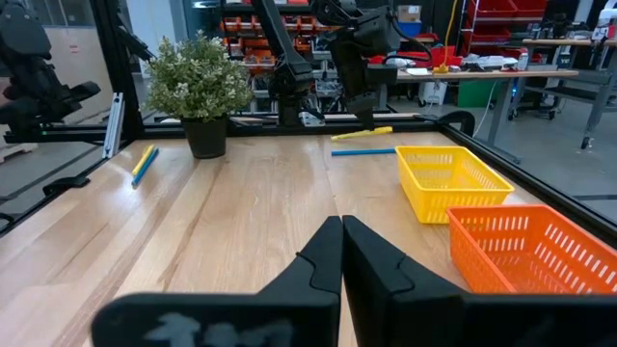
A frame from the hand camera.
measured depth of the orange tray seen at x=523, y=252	13.2 inches
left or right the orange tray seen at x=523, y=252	right
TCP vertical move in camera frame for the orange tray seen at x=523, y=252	down
